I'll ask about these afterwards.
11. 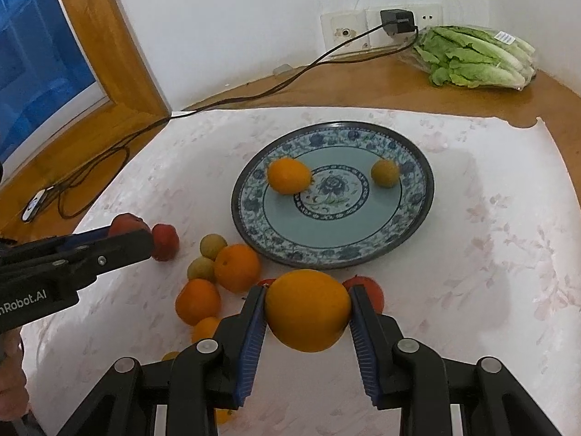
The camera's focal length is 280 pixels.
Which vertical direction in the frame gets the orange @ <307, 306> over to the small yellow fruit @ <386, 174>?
up

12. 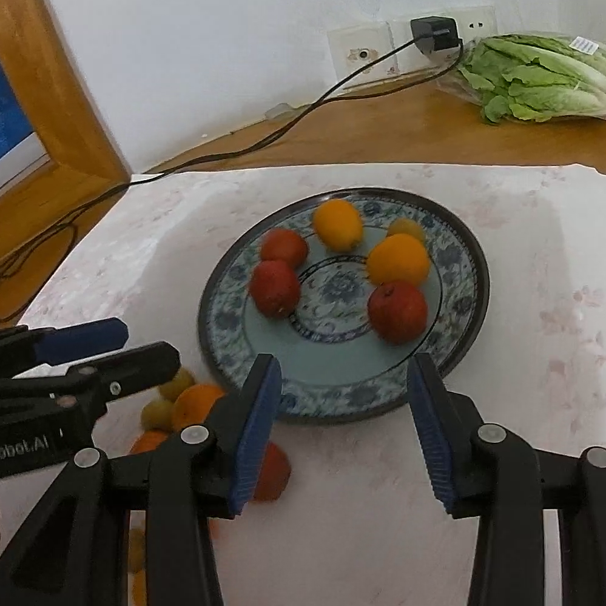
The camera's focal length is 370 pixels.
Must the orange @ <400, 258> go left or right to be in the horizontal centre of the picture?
left

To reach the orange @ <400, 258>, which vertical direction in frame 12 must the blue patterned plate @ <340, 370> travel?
up

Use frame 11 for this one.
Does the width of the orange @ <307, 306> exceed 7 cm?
no

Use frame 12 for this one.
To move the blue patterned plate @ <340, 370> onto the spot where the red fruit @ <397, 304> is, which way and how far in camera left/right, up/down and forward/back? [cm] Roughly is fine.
right by 3 cm, up by 4 cm, back by 1 cm

